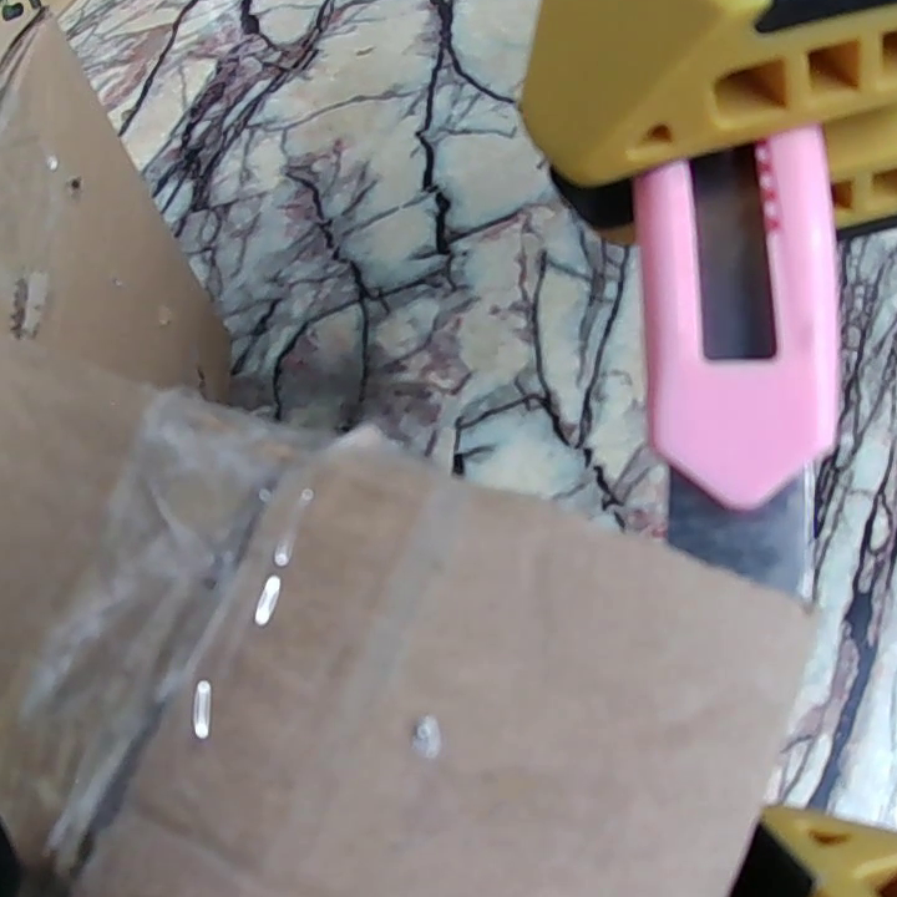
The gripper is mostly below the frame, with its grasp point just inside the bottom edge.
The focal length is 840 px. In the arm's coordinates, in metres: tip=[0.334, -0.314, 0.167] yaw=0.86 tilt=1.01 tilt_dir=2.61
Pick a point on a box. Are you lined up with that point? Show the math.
Box: at (408, 756)
Spot straight below the gripper: (321, 837)
Error right in the image ≈ 0.013 m
Error up in the image ≈ 0.008 m
Image right, in the arm's axes = (cos(yaw), sin(yaw)) = (cos(0.86), sin(0.86)) = (0.652, 0.758)
Image up, in the arm's axes = (-sin(yaw), cos(yaw)) = (-0.758, 0.652)
Move = error right · image right + error up · image up = 0.013 · (0.652, 0.758) + 0.008 · (-0.758, 0.652) = (0.002, 0.015) m
Target = tip + move = (0.334, -0.314) + (0.002, 0.015) = (0.336, -0.299) m
Distance to move = √(0.002² + 0.015²) = 0.015 m
Lined up (within 0.02 m)? 0.015 < 0.02, so yes
